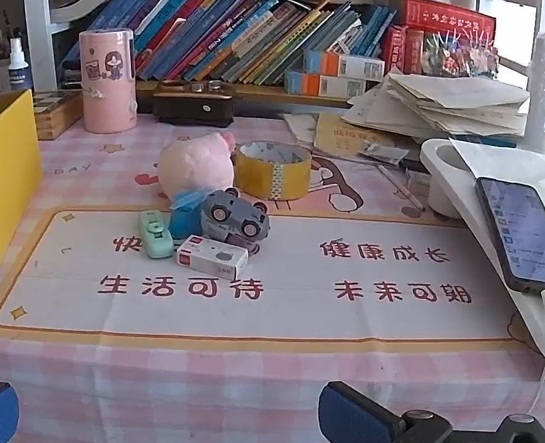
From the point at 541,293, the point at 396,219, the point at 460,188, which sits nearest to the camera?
the point at 541,293

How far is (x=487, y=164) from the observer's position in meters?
0.511

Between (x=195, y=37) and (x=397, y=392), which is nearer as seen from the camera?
(x=397, y=392)

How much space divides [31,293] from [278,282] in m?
0.208

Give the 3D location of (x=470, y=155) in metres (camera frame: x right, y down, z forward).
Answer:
(0.239, -0.082, 0.519)

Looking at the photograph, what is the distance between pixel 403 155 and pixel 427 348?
0.391 metres

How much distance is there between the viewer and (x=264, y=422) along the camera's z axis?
0.318 m

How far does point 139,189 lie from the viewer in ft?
1.717

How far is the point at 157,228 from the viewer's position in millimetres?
417

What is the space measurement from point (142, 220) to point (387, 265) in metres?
0.237

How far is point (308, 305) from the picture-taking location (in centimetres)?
37.3

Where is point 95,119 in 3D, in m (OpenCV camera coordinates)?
(-0.269, -0.165, 0.683)

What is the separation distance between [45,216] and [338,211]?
319 mm

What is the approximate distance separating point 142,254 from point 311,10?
0.620 metres

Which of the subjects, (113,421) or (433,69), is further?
(433,69)

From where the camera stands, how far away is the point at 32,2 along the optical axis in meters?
0.680

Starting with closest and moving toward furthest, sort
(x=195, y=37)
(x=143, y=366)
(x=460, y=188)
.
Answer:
1. (x=143, y=366)
2. (x=460, y=188)
3. (x=195, y=37)

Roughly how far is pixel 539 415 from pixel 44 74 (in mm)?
878

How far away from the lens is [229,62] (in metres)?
0.856

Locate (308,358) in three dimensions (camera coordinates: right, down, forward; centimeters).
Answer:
(2.8, 9.5, 32.1)

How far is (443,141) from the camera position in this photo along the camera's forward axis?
55.4 centimetres

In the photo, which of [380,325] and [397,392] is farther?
[380,325]

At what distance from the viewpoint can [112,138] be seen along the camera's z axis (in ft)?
2.209
